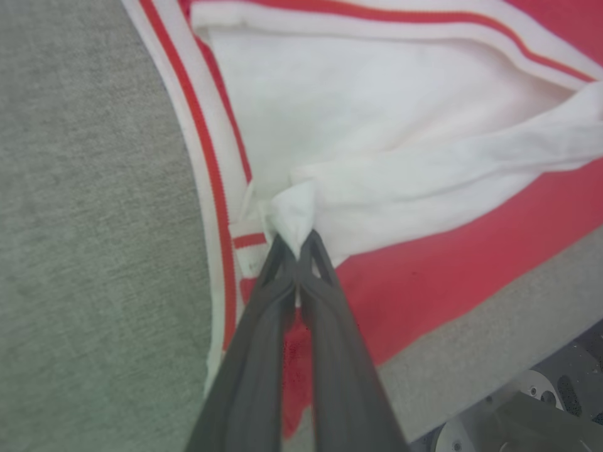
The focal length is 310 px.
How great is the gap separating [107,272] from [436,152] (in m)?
0.120

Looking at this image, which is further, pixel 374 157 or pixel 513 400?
pixel 513 400

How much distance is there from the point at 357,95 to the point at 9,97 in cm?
11.1

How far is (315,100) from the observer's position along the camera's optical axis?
104 millimetres

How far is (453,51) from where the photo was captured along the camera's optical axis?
118mm

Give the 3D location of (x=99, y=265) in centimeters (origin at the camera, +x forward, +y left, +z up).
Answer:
(9.5, 6.2, -1.2)

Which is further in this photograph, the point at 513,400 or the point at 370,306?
the point at 513,400

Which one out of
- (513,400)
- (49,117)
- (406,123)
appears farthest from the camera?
(513,400)

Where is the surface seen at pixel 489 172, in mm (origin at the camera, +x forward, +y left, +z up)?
(120, -76, 22)

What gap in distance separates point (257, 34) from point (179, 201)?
6.1 centimetres

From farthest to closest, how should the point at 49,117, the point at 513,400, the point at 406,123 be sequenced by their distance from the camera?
1. the point at 513,400
2. the point at 406,123
3. the point at 49,117

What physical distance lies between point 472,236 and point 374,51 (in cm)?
8.5

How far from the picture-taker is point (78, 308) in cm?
9.5

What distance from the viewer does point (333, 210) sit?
0.106m

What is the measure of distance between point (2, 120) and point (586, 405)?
603 millimetres

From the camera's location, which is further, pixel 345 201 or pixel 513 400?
pixel 513 400

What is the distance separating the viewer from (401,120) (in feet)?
0.371

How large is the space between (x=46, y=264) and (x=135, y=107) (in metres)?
0.055

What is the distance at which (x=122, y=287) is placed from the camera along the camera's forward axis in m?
0.097

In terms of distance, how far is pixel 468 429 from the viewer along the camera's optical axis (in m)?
0.349

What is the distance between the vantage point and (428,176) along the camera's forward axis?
0.366 feet

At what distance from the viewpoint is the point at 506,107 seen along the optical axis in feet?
0.414

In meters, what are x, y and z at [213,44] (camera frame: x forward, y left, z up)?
(0.097, 0.028, 0.059)
